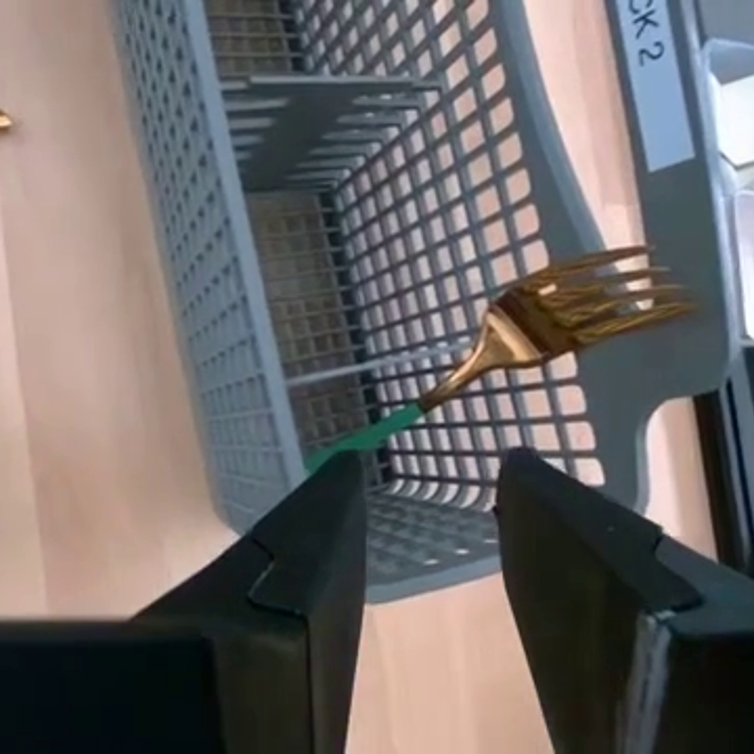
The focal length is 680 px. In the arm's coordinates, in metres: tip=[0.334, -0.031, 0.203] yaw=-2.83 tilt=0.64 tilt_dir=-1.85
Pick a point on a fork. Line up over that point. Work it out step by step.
Fork: pixel (526, 344)
Spot straight below the gripper: (241, 482)
Gap right in the image ≈ 0.066 m
Gap up in the image ≈ 0.041 m
Image right, in the arm's axes = (cos(yaw), sin(yaw)) = (cos(-2.83), sin(-2.83)) = (-0.952, -0.307)
Image up, in the arm's axes = (-sin(yaw), cos(yaw)) = (0.307, -0.952)
Move = gap right * image right + gap up * image up = 0.066 * (-0.952, -0.307) + 0.041 * (0.307, -0.952) = (-0.050, -0.059) m
Target = tip + move = (0.334, -0.031) + (-0.050, -0.059) = (0.284, -0.090) m
Length of the move = sqrt((-0.050)^2 + (-0.059)^2) = 0.077 m
Lined up before moving (within 0.02 m)? 0.077 >= 0.02, so no
